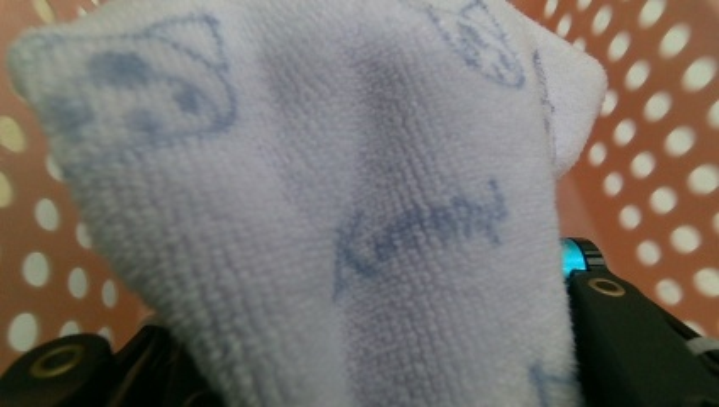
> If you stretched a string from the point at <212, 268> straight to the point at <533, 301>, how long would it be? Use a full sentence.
The point at <212, 268> and the point at <533, 301> are 5.4 cm apart.
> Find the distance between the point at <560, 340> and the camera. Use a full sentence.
The range from the camera to the point at <560, 340> is 6.6 cm.
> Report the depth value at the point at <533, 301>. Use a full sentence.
Along the camera's viewing axis, the point at <533, 301> is 6.5 cm out.
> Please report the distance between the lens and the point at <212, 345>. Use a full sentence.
The picture puts the point at <212, 345> at a depth of 5.1 cm.
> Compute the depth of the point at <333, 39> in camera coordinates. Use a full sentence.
Seen from the camera, the point at <333, 39> lies at a depth of 6.0 cm.
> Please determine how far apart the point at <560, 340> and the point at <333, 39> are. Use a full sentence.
From the point at <560, 340> to the point at <333, 39> it is 6.6 cm.
